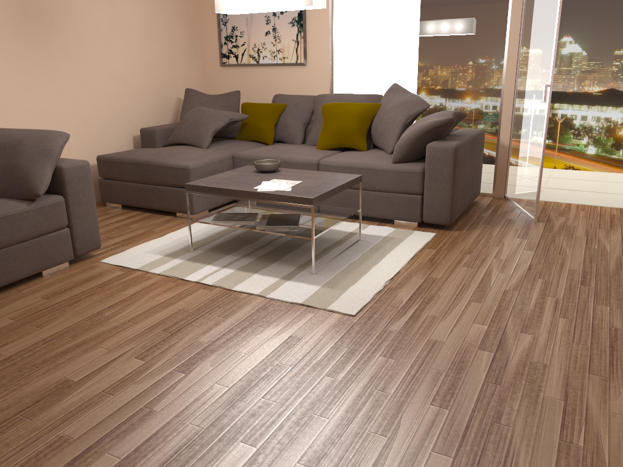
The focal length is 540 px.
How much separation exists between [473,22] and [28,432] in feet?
17.3

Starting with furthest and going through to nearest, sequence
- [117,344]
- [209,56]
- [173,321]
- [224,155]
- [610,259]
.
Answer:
[209,56] > [224,155] > [610,259] > [173,321] > [117,344]

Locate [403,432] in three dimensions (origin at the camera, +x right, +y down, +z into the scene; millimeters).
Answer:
(371, 802, 2173)

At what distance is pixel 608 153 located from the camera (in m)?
8.83

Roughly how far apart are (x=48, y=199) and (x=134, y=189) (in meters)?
1.66

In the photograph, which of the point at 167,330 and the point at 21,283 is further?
the point at 21,283

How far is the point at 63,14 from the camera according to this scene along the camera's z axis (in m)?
5.29

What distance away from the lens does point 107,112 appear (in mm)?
5917

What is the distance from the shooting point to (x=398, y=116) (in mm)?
5173

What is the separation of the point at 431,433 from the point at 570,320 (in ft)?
4.54

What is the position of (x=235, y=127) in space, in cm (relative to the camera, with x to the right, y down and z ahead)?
(-89, -124, 630)

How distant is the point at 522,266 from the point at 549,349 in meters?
1.23

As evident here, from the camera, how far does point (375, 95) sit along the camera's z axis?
5819 mm

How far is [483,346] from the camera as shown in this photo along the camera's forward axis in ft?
9.23

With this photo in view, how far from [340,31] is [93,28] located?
2.67 metres

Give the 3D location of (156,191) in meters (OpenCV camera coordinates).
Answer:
(-1.53, -0.41, 5.31)

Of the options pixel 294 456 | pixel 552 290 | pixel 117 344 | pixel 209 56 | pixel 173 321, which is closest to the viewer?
pixel 294 456

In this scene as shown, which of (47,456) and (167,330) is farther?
(167,330)

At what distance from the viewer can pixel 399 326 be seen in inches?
120

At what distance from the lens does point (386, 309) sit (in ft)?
10.7

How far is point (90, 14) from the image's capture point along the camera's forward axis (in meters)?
5.56

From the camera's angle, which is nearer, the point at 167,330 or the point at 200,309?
the point at 167,330

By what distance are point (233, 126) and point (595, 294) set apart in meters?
4.27
